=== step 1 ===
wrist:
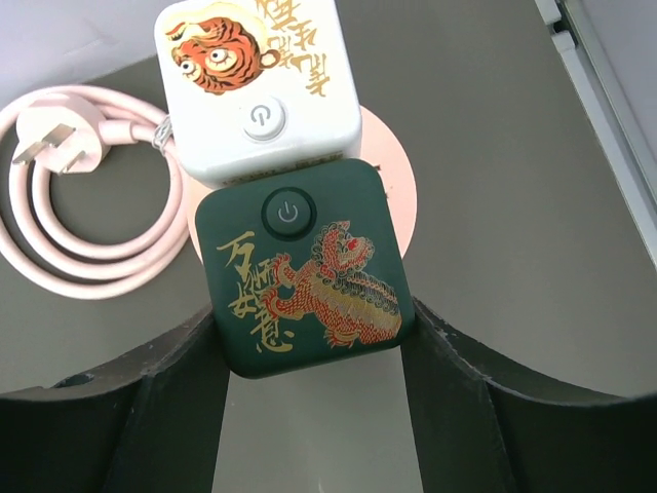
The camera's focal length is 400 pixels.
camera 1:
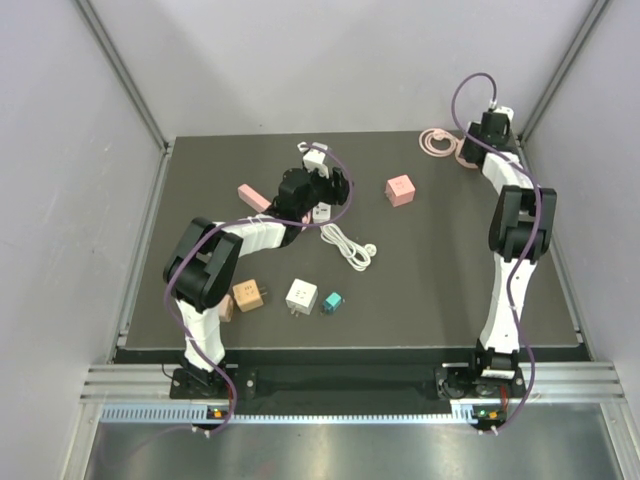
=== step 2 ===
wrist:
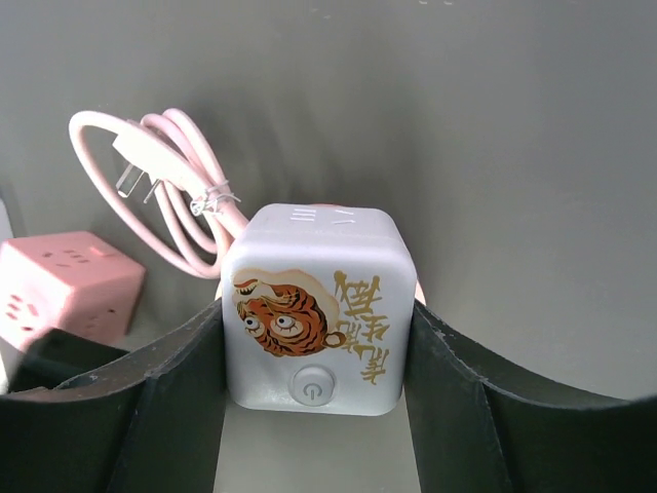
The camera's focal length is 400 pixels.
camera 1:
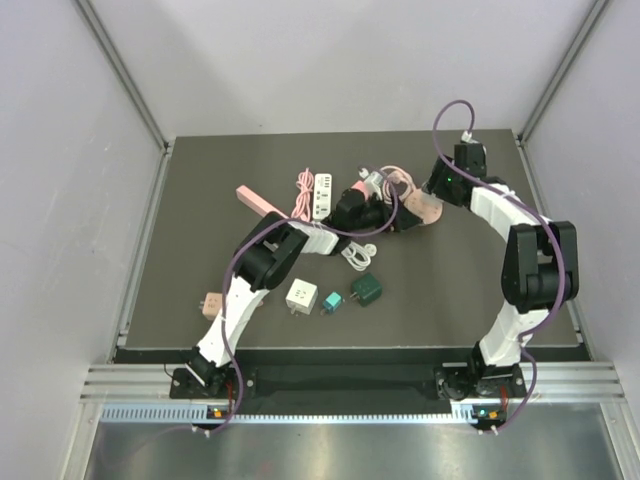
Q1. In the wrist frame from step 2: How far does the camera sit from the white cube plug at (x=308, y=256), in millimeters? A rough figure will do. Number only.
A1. 112

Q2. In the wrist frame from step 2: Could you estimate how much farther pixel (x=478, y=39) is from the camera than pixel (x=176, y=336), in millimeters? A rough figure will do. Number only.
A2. 91

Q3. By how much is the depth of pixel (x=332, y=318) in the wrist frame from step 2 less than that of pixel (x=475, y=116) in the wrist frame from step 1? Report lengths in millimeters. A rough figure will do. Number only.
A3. 89

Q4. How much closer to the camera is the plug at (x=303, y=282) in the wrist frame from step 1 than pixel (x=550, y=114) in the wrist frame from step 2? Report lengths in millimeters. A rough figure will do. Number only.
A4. 75

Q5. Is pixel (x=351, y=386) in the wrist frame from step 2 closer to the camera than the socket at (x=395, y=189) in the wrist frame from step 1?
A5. Yes

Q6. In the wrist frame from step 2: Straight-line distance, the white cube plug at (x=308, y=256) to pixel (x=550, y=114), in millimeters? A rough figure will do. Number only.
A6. 149

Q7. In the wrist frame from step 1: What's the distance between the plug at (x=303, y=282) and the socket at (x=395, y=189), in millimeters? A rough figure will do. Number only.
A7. 79

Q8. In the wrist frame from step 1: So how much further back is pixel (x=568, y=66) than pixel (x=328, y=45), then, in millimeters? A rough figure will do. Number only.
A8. 88

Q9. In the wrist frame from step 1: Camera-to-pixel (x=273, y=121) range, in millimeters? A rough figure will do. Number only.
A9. 116

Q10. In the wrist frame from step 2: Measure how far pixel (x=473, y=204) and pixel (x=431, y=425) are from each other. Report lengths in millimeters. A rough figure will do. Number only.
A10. 130

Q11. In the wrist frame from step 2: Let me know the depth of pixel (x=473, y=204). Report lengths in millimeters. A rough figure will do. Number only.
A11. 204

